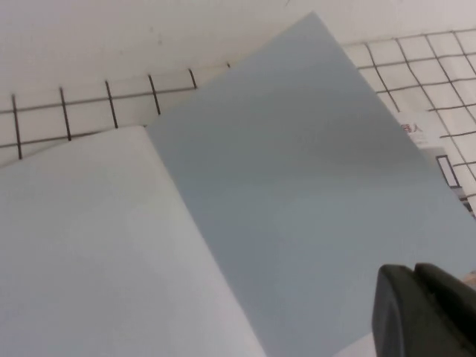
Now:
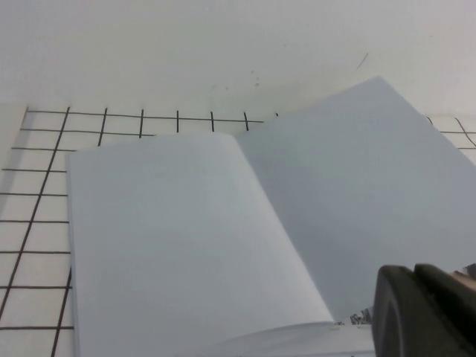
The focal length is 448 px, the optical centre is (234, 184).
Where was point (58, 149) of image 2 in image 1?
out of view
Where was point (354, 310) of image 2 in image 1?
out of view
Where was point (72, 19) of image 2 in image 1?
out of view
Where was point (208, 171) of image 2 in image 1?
[117, 186]
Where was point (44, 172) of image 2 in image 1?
out of view
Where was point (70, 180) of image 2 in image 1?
out of view
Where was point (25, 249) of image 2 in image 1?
out of view
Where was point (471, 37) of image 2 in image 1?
out of view
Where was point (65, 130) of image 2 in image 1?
out of view
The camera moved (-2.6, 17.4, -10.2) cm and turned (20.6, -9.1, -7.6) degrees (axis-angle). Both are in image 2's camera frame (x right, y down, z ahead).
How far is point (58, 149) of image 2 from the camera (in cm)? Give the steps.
Match in image 1: out of view, so can't triangulate
Depth ≈ 56.0 cm
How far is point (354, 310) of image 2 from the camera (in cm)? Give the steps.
Match in image 1: out of view, so can't triangulate
Depth ≈ 42.0 cm
